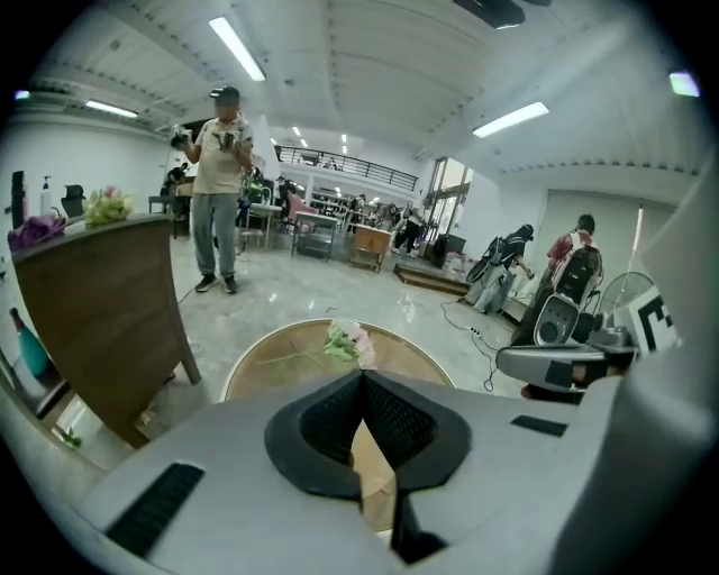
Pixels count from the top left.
Query: What depth would a depth sensor at the camera report for the spot at column 426, row 265? [meters] Roughly is fine.
Result: 3.8 m
Query: Is the person at column 219, row 181 nearer the camera than the spot at column 335, row 292, or is it the reverse?
Result: The person at column 219, row 181
Query: At what distance from the camera does the spot at column 430, row 335 appear? [meters] Roughly is fine.
Result: 1.5 m
